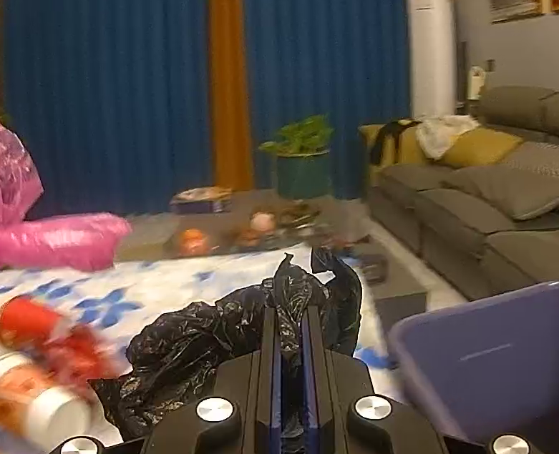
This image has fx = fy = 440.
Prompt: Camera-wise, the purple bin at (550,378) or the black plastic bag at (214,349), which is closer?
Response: The black plastic bag

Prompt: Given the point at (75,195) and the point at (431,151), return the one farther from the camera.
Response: The point at (75,195)

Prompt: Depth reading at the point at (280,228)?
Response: 1.09 m

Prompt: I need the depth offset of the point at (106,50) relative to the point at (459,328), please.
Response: 2.59 m

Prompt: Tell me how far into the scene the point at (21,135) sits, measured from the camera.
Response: 3.06 m

